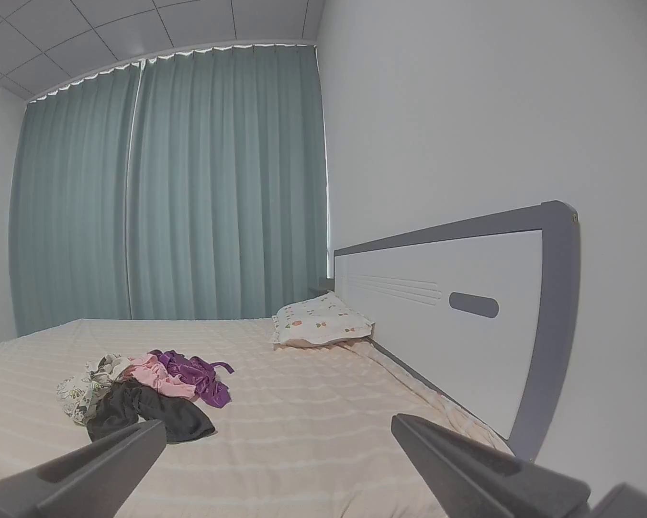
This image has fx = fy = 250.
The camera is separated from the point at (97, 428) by 30.6 centimetres.
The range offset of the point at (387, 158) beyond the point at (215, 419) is 55.8 centimetres.
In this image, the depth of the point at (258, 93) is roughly 198.5 centimetres.
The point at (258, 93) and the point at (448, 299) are 225.7 centimetres apart.
